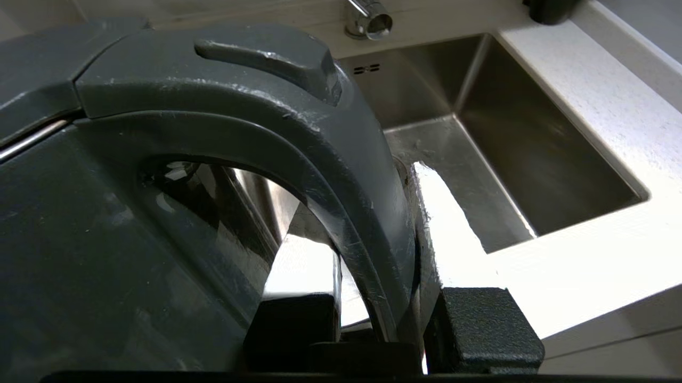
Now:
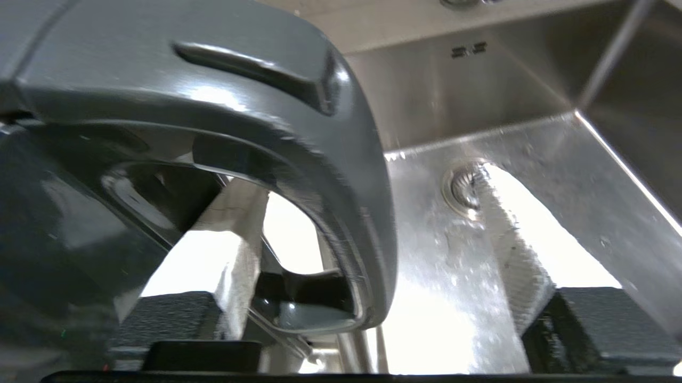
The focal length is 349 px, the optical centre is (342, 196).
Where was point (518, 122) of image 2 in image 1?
[411, 121]
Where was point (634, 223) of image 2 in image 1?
[485, 196]
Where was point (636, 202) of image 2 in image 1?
[487, 182]
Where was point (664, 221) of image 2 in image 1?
[503, 194]
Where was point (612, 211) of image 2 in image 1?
[471, 189]
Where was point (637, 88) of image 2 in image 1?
[486, 100]
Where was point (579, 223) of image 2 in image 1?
hidden
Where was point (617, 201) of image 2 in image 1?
[475, 181]
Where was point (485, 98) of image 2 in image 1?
[383, 103]
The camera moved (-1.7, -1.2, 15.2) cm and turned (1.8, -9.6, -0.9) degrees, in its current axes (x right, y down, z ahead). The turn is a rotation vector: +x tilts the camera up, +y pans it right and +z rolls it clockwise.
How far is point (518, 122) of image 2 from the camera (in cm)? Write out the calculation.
Match in image 1: (411, 121)
Lens distortion: small
Corrected for the turn = (411, 121) rotated by (-1.8, 9.6, 0.9) degrees = (475, 131)
Shift in x = 475 - 518 = -43 px
Pixels from centre = 475 - 342 = 133 px
Depth = (focal length * move right - pixels from centre * move ahead) / shift = (349 * (-1.7) - 133 * 15.2) / (-43) = (-593.3 - 2021.6) / (-43) = -2614.9 / (-43) = 60.8 cm
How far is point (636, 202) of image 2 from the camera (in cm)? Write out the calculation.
Match in image 1: (487, 182)
Lens distortion: small
Corrected for the turn = (487, 182) rotated by (-1.8, 9.6, 0.9) degrees = (561, 195)
Shift in x = 561 - 636 = -75 px
Pixels from centre = 561 - 342 = 219 px
Depth = (focal length * move right - pixels from centre * move ahead) / shift = (349 * (-1.7) - 219 * 15.2) / (-75) = (-593.3 - 3328.8) / (-75) = -3922.1 / (-75) = 52.3 cm
